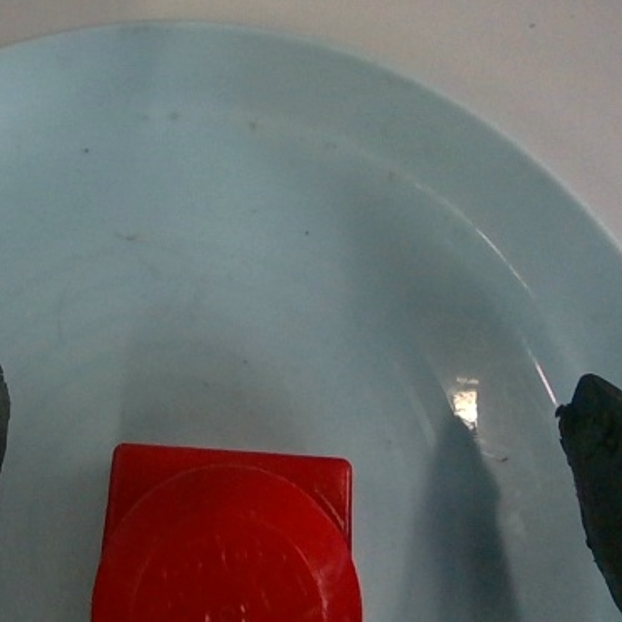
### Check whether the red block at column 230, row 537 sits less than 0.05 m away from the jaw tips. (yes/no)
yes

